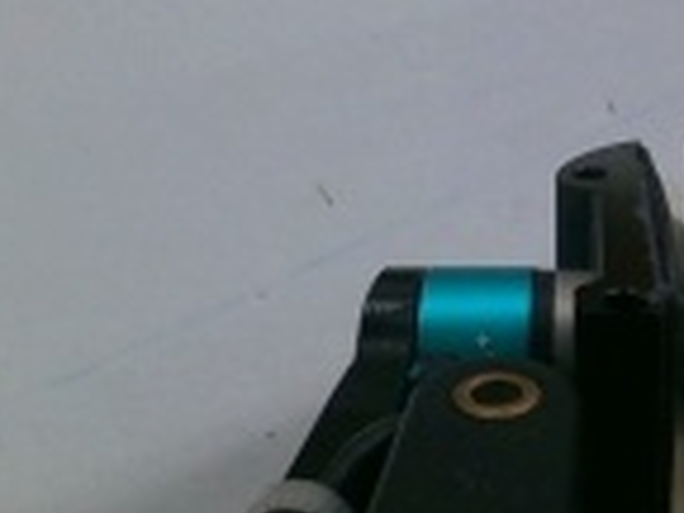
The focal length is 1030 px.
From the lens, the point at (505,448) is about 66 millimetres away.
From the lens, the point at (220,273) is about 179 millimetres away.
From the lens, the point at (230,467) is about 159 millimetres away.
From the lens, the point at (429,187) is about 194 millimetres away.
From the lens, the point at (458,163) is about 198 millimetres away.
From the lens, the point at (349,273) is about 181 millimetres away.
